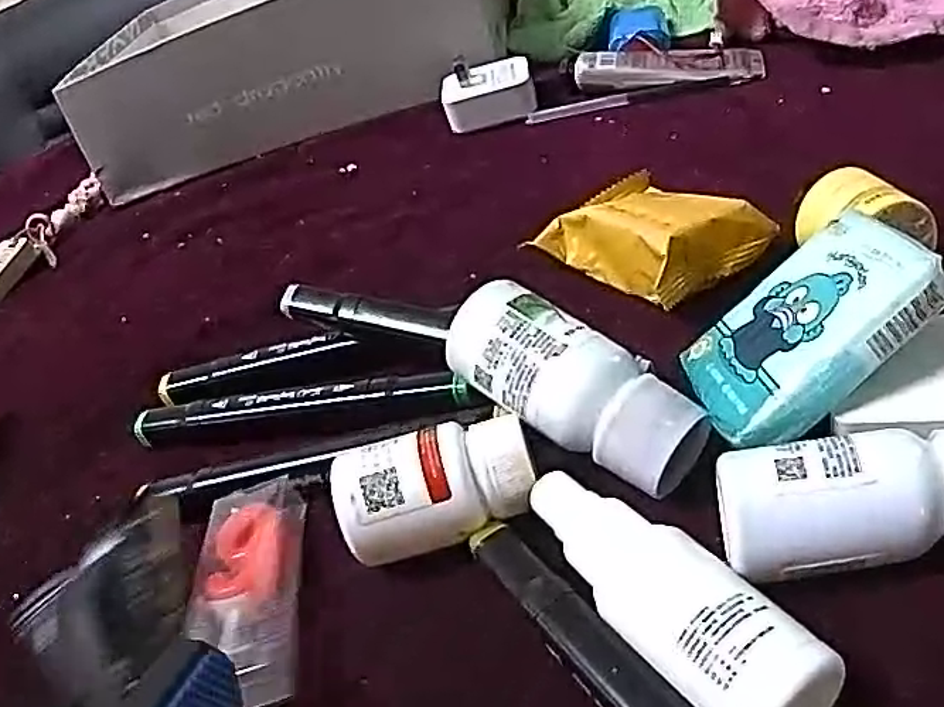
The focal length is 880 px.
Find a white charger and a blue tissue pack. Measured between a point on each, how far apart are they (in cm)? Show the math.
White charger: pixel (480, 91), depth ≈ 44.4 cm
Blue tissue pack: pixel (815, 335), depth ≈ 22.9 cm
Offset across the image ≈ 19.3 cm
Depth offset = 44.4 - 22.9 = 21.5 cm
Total distance = sqrt(offset across the image^2 + depth offset^2) = sqrt(19.3^2 + 21.5^2) = 28.9 cm
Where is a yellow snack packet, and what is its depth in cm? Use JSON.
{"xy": [663, 243], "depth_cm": 29.8}
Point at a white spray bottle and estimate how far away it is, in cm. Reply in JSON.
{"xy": [697, 621], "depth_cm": 18.9}
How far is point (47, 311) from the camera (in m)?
0.442
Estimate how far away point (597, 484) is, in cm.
25.5
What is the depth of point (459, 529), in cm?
24.3
